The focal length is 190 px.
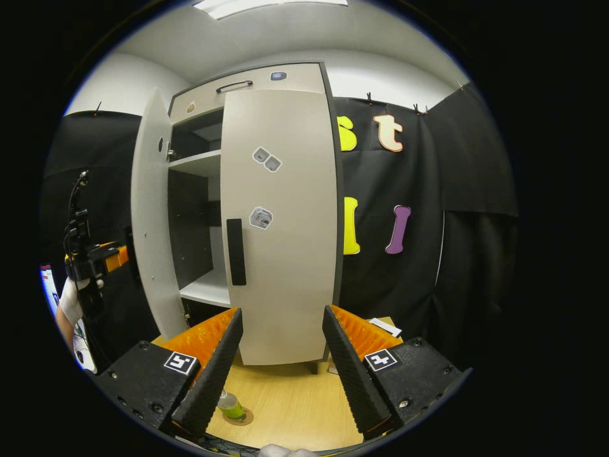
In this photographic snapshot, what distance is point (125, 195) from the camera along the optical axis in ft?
1.735

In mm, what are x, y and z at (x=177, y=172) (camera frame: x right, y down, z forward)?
(-390, -213, 483)

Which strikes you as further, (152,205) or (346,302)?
(346,302)

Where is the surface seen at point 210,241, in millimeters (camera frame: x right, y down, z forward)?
(-359, 53, 680)

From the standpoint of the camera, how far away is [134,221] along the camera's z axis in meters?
0.302

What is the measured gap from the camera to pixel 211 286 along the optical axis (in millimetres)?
529

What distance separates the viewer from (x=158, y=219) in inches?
15.59

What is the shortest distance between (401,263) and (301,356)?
751 mm

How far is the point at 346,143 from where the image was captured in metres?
0.828

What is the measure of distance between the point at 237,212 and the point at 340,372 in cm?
35.0

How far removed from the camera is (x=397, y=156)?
0.829 meters

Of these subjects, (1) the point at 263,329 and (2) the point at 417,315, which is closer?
(1) the point at 263,329

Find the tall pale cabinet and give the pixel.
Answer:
(250,86)

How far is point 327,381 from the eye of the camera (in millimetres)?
410

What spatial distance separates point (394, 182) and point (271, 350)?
0.940 metres

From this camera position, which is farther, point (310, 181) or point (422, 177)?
point (422, 177)

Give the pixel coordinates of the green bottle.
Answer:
(230, 406)

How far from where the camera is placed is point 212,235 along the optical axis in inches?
26.90

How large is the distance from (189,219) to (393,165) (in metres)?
0.948
